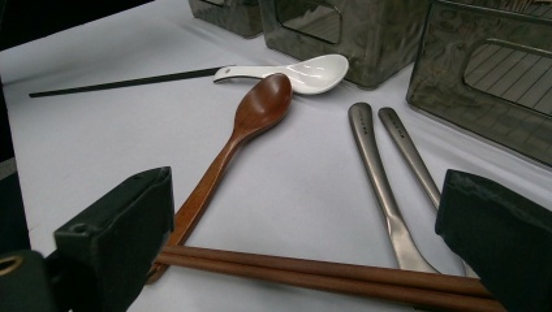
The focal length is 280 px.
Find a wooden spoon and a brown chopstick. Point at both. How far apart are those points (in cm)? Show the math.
Wooden spoon: at (263, 107), depth ~ 21.8 cm
Brown chopstick: at (447, 293), depth ~ 11.7 cm
Difference in the image plane ~ 12.5 cm
Depth difference = 21.8 - 11.7 = 10.1 cm
Total distance = sqrt(difference in the image plane**2 + depth difference**2) = sqrt(12.5**2 + 10.1**2) = 16.1 cm
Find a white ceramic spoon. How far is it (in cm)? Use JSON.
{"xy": [315, 74], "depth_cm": 24.1}
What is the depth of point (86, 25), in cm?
47.9
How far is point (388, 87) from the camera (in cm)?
23.7
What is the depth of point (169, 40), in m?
0.376
